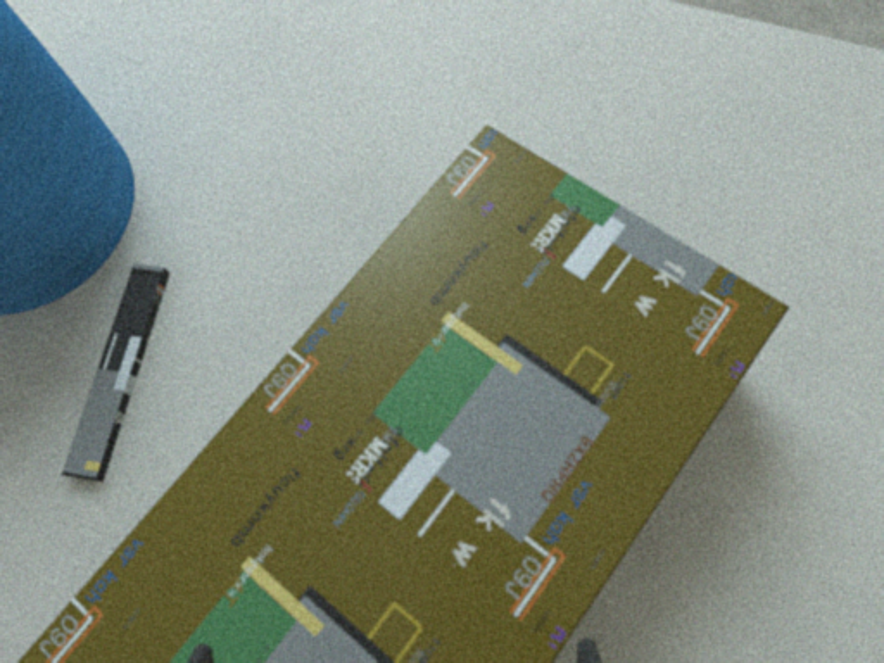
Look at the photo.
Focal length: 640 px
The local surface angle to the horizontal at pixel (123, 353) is 0°.
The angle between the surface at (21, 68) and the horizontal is 89°.
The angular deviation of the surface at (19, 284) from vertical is 4°.
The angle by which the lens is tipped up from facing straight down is 19°.
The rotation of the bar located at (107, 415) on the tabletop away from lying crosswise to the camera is 81°.
